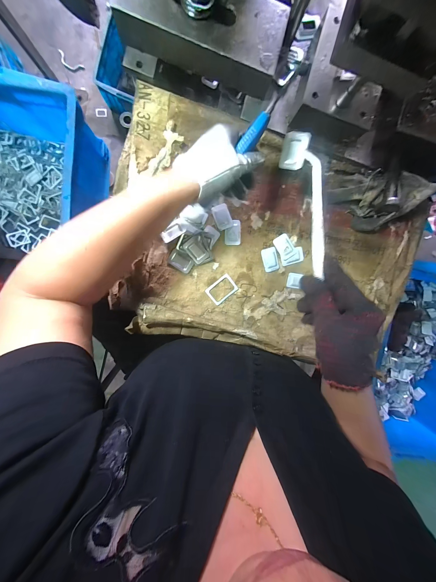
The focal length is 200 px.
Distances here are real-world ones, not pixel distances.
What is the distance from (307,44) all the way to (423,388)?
0.941 meters

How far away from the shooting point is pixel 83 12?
0.342m

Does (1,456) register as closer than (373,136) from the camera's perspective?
Yes

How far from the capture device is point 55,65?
93.2cm

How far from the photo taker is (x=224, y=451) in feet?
0.588

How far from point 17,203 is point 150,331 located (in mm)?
521

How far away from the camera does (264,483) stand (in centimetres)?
17.1

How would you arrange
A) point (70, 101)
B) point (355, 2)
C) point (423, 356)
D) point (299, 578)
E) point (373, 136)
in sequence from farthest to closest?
point (423, 356), point (70, 101), point (373, 136), point (355, 2), point (299, 578)

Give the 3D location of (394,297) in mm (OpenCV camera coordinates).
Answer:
(322, 11, 368)

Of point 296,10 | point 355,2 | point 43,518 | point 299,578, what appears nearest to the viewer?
point 299,578

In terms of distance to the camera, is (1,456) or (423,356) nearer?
(1,456)

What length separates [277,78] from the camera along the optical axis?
297mm

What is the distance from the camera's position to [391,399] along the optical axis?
64.2 centimetres

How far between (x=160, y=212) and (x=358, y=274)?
36.4 cm

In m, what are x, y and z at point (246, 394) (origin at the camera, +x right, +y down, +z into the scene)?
(0.032, 0.119, 0.232)

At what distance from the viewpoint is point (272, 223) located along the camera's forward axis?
0.341m

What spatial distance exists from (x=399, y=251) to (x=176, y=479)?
452 mm

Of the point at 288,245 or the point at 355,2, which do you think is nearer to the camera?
the point at 355,2

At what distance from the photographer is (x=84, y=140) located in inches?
16.52

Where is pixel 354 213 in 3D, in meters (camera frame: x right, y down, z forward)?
(0.235, -0.133, 0.346)

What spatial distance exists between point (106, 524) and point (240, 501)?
0.315 ft

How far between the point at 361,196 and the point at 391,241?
0.105 metres

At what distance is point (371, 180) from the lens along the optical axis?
0.322 meters
